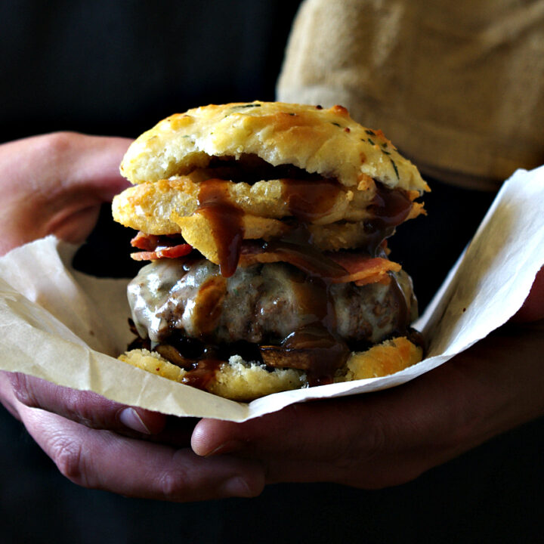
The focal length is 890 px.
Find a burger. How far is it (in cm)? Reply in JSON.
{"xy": [269, 248], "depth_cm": 29.1}
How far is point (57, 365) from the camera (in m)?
0.258
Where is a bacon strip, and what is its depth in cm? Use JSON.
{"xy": [345, 260], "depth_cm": 30.3}
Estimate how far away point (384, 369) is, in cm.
29.2
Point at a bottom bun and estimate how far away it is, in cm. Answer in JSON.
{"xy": [279, 379], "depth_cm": 28.6}
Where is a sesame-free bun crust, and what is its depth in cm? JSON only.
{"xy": [270, 144], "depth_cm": 27.8}
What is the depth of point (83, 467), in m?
0.307
